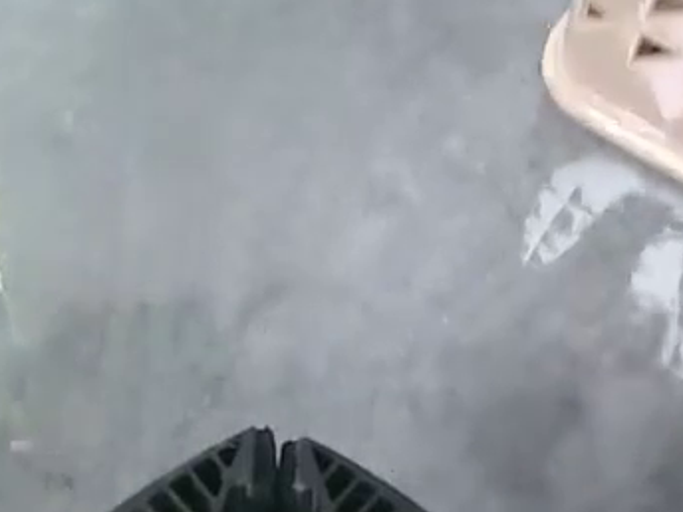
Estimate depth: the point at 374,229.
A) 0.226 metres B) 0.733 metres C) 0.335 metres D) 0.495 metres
A) 0.226 metres
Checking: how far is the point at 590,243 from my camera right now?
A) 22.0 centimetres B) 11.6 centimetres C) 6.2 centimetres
A) 22.0 centimetres
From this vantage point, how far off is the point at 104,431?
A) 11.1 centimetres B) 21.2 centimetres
B) 21.2 centimetres
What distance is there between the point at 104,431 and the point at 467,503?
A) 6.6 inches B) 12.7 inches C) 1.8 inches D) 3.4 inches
D) 3.4 inches
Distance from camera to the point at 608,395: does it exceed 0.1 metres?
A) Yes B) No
A) Yes
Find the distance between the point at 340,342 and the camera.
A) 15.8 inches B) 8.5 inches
B) 8.5 inches
